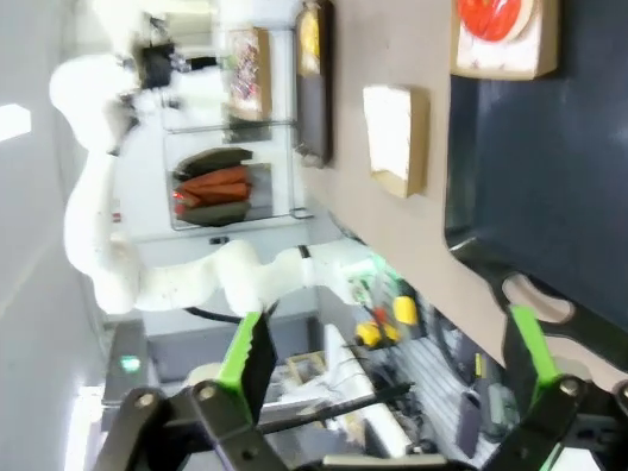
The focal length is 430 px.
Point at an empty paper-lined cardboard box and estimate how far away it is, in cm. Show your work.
Position in the image: (396, 134)
Edges: (396, 86), (396, 196)
Span in the image = 196 - 86 = 110 px
Physical span: about 15.6 cm
Depth = focal length * physical span / span in the image = 430 * 15.6 / 110 = 61.0 cm
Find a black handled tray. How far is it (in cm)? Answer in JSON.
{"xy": [615, 140], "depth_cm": 29.1}
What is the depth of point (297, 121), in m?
1.156
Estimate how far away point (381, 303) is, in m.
1.090
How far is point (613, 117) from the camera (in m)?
0.290
